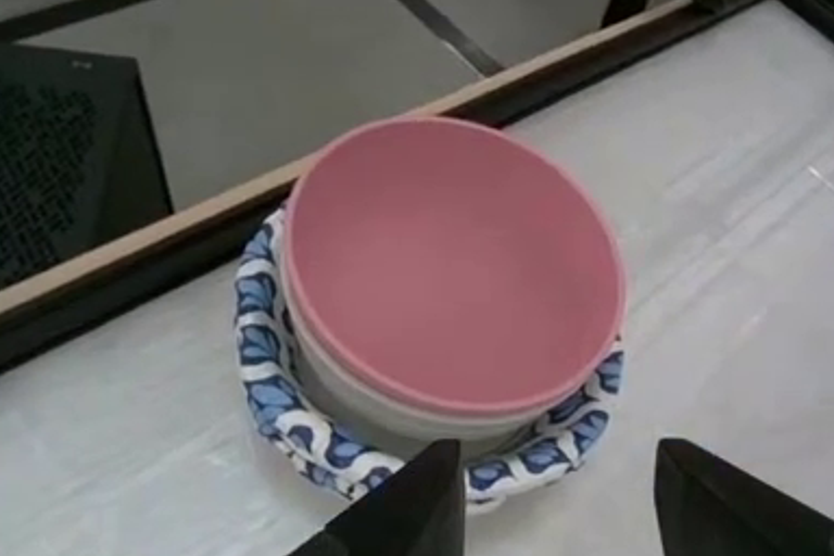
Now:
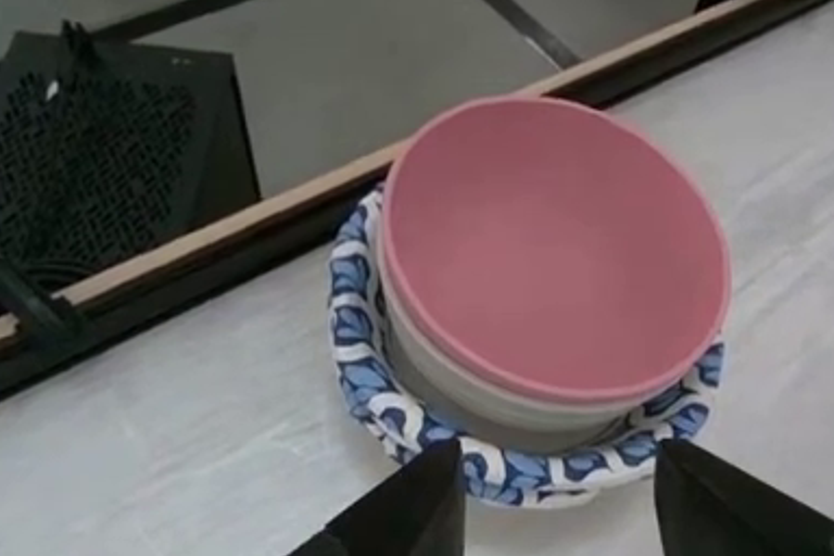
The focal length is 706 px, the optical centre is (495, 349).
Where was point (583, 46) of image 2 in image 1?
[500, 53]
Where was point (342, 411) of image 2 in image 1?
[250, 429]
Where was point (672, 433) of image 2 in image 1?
[573, 440]
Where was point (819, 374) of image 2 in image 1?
[717, 376]
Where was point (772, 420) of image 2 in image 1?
[673, 421]
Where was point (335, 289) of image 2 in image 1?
[241, 308]
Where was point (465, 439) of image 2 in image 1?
[372, 454]
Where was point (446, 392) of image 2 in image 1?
[353, 408]
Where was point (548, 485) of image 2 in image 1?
hidden
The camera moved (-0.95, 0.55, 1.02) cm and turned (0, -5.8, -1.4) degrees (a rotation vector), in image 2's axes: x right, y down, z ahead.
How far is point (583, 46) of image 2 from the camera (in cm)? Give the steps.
In image 1: (500, 53)
Lens distortion: small
With the camera's turn undone = (500, 53) rotated by (0, 5.8, 1.4) degrees = (579, 52)
Disparity in y = 52 − 46 = 6 px, too small to triangulate
Estimated depth ≈ 165.1 cm
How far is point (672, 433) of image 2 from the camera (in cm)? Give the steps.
In image 1: (573, 440)
Lens distortion: small
With the camera's turn undone = (573, 440) rotated by (0, 5.8, 1.4) degrees = (644, 444)
Disparity in x = 644 − 672 = -28 px
Pixels from centre = 644 − 495 = 149 px
Depth = (focal length × move right − pixels from centre × move ahead) / disparity = (706 × (-0.95) − 149 × 1.02) / (-28) = (-670.7 − 151.98) / (-28) = -822.68 / (-28) = 29.4 cm
